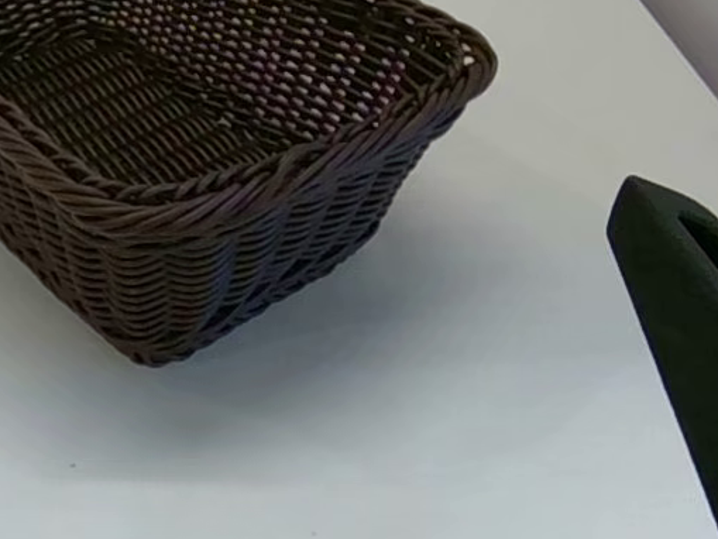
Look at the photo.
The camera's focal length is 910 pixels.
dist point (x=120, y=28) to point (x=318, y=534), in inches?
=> approx 13.4 in
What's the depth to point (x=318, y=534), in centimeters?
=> 29.5 cm, roughly.
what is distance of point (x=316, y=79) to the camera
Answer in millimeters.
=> 435 mm from the camera.
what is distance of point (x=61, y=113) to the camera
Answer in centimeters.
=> Depth: 46.2 cm.
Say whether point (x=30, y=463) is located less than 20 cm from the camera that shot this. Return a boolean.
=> False
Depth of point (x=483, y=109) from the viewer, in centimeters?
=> Estimated at 52.0 cm.
